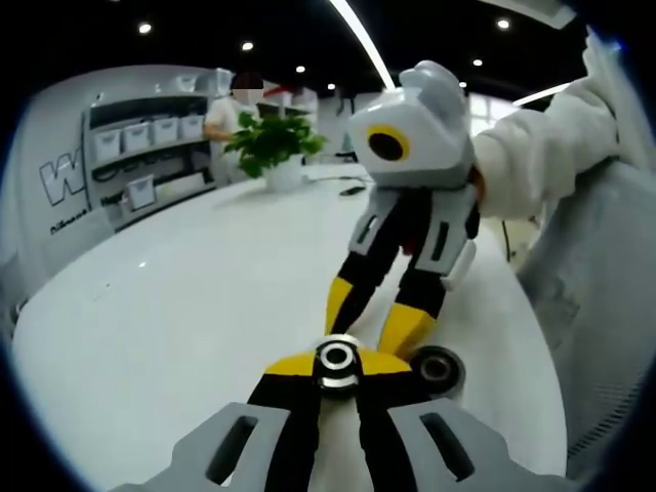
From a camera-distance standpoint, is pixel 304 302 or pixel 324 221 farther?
pixel 324 221

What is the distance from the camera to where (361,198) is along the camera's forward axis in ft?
1.828

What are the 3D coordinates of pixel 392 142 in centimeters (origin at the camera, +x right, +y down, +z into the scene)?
(3.5, -6.5, 11.5)

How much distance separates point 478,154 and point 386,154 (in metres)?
0.101

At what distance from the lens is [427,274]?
116 mm

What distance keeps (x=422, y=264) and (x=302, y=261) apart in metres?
0.176

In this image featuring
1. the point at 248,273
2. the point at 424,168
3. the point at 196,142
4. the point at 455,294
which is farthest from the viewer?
the point at 196,142

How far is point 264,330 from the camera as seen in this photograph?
0.551 ft

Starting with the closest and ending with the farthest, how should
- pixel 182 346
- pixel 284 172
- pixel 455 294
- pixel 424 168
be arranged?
pixel 424 168 → pixel 182 346 → pixel 455 294 → pixel 284 172

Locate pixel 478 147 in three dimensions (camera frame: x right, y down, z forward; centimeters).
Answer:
(13.3, -9.6, 15.1)

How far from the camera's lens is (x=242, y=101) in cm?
115.6

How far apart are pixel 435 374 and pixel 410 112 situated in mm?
147

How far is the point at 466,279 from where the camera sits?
211 millimetres

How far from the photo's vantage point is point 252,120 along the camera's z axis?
0.640m

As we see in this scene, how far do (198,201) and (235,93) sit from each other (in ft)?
3.143

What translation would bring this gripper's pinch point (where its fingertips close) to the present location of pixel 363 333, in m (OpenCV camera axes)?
(0.020, 0.005, 0.046)

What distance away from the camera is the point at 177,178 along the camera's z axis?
188.3cm

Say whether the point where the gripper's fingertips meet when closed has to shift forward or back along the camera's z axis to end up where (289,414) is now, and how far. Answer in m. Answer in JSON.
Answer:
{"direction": "back", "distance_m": 0.058}

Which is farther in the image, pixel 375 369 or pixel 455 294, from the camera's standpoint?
pixel 455 294

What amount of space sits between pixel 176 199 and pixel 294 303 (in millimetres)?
2325

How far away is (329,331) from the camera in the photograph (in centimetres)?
14.6

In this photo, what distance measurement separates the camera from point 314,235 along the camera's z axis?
34.8 centimetres

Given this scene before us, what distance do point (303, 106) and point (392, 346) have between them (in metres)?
4.371

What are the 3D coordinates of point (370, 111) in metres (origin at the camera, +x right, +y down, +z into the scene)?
(0.022, -0.085, 0.110)

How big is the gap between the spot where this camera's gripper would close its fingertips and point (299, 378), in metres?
0.040

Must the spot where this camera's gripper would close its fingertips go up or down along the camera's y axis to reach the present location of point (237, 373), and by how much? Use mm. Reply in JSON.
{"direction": "down", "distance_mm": 28}

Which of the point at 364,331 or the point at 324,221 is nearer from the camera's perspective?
the point at 364,331
